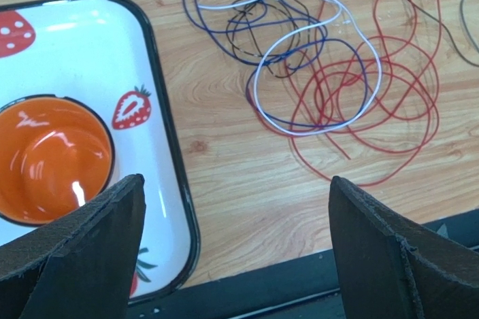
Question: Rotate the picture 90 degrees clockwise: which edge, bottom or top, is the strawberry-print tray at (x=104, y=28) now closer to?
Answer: Top

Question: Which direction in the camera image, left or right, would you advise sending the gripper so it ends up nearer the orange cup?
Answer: Left

